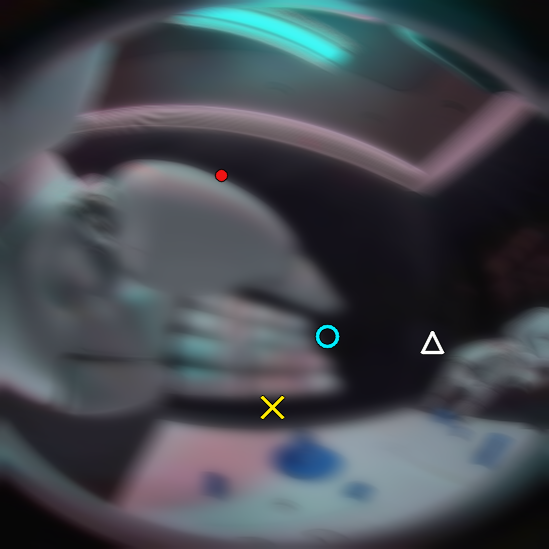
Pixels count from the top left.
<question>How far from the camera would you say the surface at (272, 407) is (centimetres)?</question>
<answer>43.4cm, roughly.</answer>
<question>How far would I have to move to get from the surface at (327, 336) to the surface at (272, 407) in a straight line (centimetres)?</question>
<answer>Just about 30.5cm.</answer>
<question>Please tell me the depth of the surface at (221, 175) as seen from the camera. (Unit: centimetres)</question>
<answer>Roughly 62.9cm.</answer>
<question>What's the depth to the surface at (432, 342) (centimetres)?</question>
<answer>It's 53.6cm away.</answer>
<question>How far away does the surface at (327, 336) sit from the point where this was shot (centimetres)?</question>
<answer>Looks like 45.1cm.</answer>
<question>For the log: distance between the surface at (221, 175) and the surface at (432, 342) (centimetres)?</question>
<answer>Best guess: 110.4cm.</answer>
